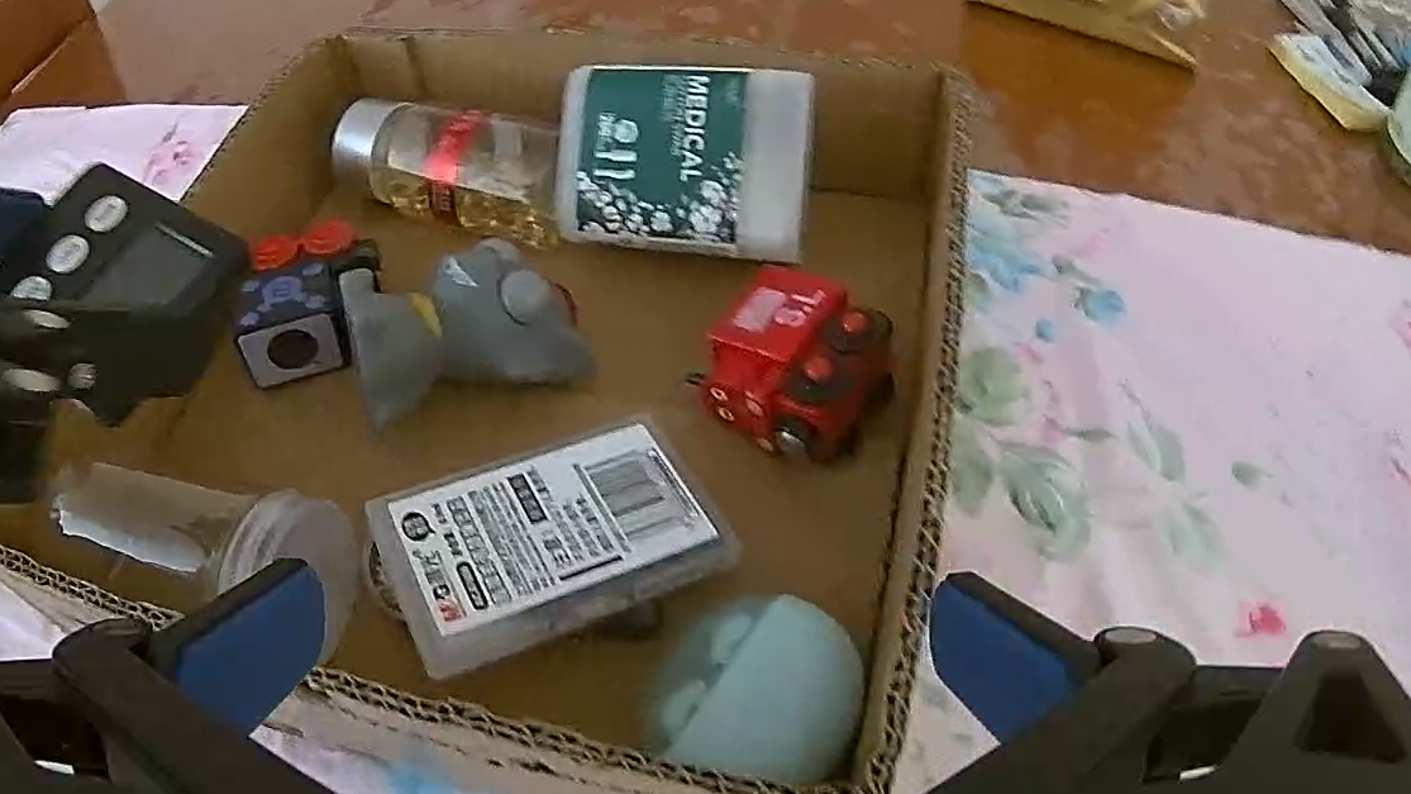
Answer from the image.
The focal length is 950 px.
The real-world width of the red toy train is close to 5.0 centimetres.
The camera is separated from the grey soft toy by 27.5 centimetres.
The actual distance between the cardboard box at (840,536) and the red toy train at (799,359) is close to 5.1 centimetres.
